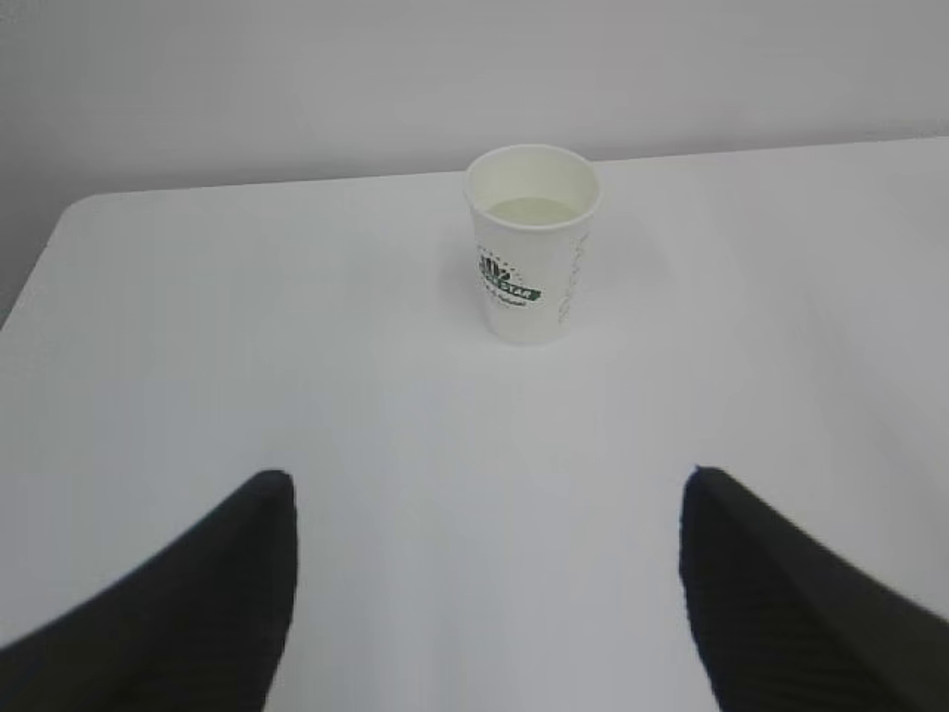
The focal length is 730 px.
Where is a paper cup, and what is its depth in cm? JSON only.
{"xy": [528, 263], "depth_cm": 43.6}
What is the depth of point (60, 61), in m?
0.58
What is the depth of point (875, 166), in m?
0.64
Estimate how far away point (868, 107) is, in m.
0.69
